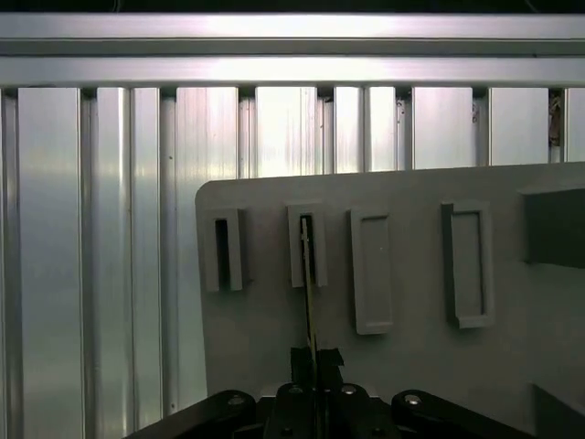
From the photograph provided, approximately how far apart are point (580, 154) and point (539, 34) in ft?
0.21

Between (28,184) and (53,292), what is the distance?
5.6 centimetres

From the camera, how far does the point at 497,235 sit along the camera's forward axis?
17.6 centimetres

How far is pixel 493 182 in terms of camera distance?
0.18m

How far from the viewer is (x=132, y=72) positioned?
181 mm

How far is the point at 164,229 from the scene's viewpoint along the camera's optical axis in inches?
7.21

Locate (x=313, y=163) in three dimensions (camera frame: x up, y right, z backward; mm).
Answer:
(31, 11, -183)

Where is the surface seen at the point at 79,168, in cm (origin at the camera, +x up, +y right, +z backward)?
(2.8, -10.8, -18.1)

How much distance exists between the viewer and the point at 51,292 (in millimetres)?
182

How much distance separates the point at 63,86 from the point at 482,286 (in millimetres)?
228

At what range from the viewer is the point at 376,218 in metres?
0.17

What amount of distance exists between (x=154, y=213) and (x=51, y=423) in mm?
120

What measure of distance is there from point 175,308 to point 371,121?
138 mm

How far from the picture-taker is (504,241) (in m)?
0.18

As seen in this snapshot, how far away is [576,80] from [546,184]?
0.06 m

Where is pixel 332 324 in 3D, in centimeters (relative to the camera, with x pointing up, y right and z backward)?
(-4.9, 1.9, -17.5)

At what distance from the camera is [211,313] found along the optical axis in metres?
0.18

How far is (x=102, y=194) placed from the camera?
18.3 centimetres
